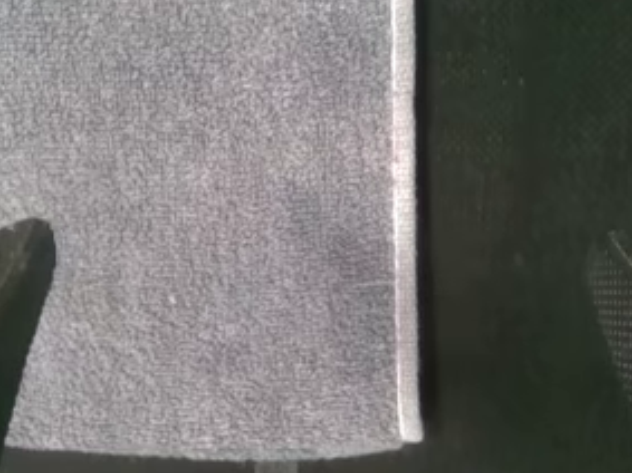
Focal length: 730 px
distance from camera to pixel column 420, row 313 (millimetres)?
207
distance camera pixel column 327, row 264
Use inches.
7.9
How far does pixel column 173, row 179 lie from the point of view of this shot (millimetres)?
196
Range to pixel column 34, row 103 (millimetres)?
194
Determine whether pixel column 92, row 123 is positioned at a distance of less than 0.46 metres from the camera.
yes
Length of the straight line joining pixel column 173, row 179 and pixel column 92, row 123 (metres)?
0.026
